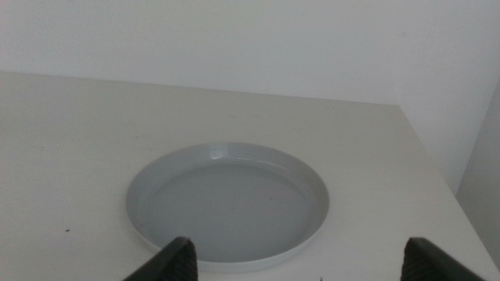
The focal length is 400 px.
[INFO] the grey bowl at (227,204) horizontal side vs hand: left
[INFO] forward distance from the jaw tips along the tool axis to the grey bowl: 25.1 cm
